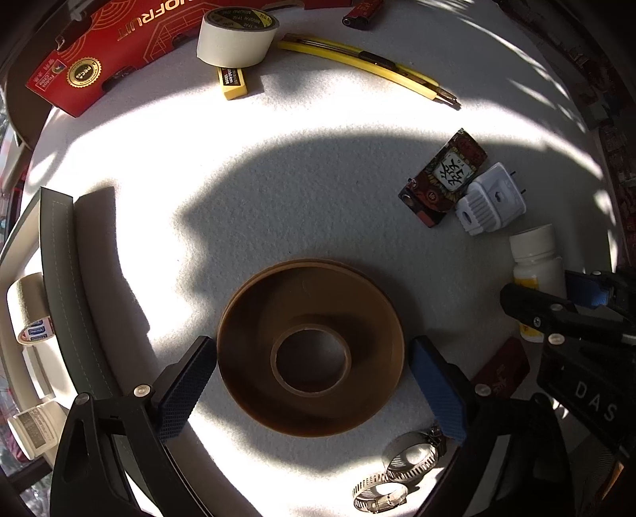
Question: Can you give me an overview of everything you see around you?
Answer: A pale table is lit by patches of bright sunlight and shadow, with a round brown object between two black gripper fingers. Around it are a red box, a roll of tape, a yellow pen-like tool, a small patterned box, a white plug adapter, a white bottle and some metal hose clamps. An open box holding a few items sits on the left.

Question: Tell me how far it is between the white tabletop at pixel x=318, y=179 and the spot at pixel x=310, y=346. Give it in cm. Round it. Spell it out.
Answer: eight centimetres

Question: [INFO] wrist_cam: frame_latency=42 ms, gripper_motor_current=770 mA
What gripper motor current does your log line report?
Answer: The log reports a gripper motor current of 770 mA.

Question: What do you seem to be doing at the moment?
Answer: Gripping a round brown object

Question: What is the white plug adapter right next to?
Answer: A small dark patterned box

